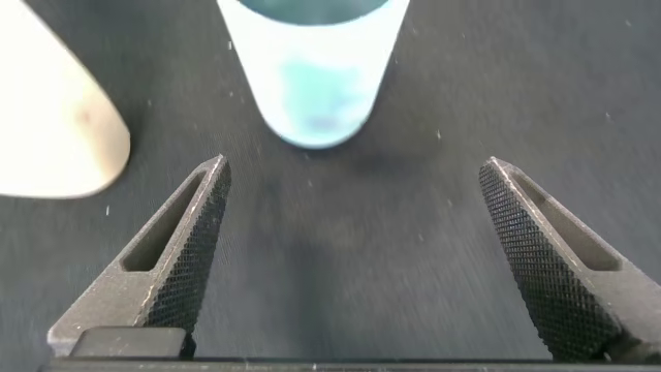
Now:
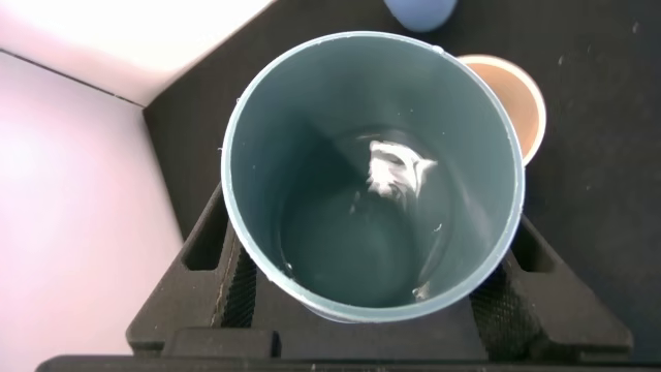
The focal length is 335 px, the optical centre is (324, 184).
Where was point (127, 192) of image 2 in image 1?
out of view
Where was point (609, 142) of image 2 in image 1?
[254, 153]
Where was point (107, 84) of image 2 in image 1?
out of view
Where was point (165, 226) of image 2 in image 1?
out of view
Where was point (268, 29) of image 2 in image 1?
out of view
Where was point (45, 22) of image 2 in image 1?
out of view
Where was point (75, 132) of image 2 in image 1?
out of view
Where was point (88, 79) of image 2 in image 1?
out of view
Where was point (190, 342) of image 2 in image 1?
on the gripper
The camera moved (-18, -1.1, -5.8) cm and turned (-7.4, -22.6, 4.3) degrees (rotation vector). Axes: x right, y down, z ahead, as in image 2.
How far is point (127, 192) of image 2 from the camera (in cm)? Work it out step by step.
Match in image 1: out of view, so can't triangulate
Estimated depth ≈ 37.4 cm
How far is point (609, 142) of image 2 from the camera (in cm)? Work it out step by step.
Match in image 1: (254, 153)
Lens distortion: small
With the camera's turn undone = (254, 153) rotated by (7.4, 22.6, -4.3) degrees = (384, 109)
Parallax in x = 384 - 609 = -225 px
Pixels from centre = 384 - 324 = 60 px
Depth = (focal length × move right - pixels from centre × move ahead) / parallax = (335 × (-18) - 60 × (-5.8)) / (-225) = (-6030 - (-348)) / (-225) = -5682 / (-225) = 25.3 cm
